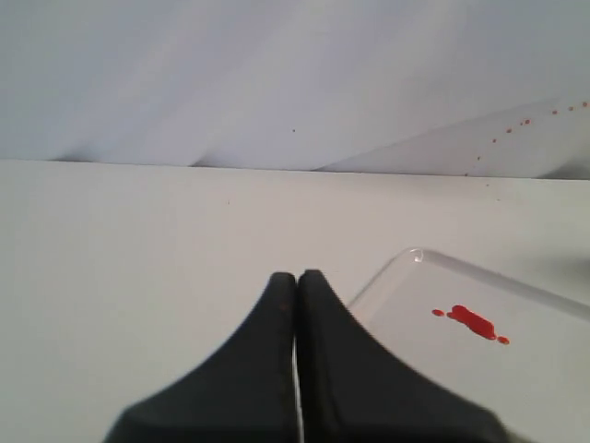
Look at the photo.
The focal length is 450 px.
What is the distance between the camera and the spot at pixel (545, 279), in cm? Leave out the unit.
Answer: 48.7
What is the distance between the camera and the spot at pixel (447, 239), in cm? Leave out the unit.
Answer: 55.8
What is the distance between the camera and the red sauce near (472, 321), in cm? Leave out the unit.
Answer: 42.5
